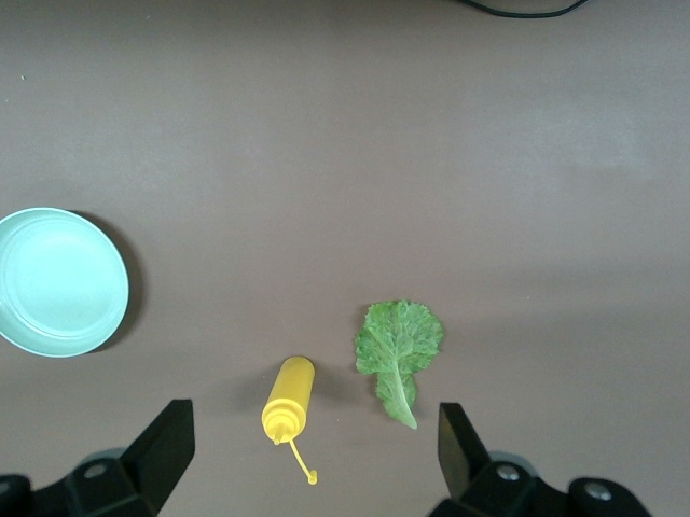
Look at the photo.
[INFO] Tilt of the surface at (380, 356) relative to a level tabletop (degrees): 16
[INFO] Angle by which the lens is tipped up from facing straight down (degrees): 8
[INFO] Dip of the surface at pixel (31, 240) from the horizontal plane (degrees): 6
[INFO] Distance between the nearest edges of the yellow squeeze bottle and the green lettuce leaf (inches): 2
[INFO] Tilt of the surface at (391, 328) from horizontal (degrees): 11
